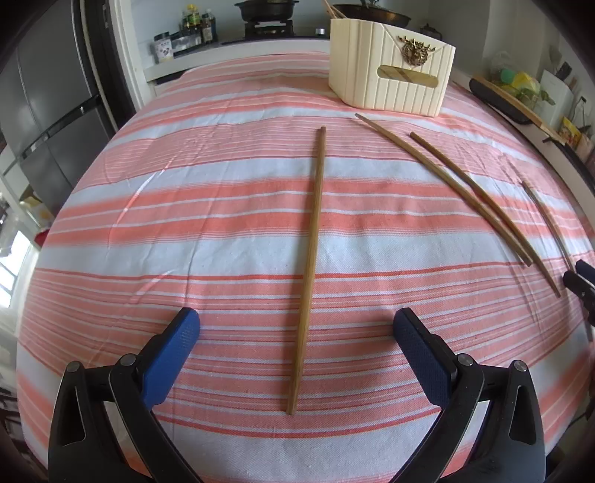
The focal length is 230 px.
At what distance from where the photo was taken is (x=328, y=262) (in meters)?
0.128

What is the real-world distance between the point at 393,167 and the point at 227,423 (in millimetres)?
213

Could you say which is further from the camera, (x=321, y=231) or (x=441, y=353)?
(x=321, y=231)

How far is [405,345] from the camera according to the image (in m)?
0.089

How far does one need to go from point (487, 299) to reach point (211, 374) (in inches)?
6.57

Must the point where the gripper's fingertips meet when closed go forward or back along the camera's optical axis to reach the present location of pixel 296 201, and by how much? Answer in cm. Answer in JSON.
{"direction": "forward", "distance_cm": 2.3}

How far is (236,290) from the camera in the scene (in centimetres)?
11.8

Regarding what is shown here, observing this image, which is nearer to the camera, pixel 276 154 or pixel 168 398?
pixel 168 398

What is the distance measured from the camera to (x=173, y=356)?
0.076 meters

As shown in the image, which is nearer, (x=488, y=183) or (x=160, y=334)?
(x=160, y=334)

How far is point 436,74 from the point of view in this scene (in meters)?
0.199

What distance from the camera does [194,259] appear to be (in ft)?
0.421

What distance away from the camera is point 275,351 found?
100 mm

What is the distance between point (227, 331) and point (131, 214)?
0.131m

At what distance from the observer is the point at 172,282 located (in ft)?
0.392

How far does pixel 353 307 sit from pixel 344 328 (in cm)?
1.2

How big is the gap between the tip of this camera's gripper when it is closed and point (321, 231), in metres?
0.047

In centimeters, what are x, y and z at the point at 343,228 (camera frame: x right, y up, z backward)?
(3.0, 1.1, -14.1)

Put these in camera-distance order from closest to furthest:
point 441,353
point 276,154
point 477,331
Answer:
point 441,353 < point 477,331 < point 276,154

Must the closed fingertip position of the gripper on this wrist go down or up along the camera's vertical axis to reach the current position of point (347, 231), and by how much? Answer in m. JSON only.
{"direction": "up", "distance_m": 0.044}

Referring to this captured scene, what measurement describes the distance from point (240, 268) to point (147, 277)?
0.062 m

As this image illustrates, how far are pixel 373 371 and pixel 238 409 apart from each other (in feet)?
0.212

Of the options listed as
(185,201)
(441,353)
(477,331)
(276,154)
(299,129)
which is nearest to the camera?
(441,353)

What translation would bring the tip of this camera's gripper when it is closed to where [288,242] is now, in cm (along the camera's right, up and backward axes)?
(-0.4, 3.7, -0.5)

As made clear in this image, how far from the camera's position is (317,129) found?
21.3cm

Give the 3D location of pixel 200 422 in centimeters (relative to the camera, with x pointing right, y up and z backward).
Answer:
(-4.4, -8.1, -7.6)

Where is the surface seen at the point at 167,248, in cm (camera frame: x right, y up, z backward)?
(-8.3, -0.1, -13.3)
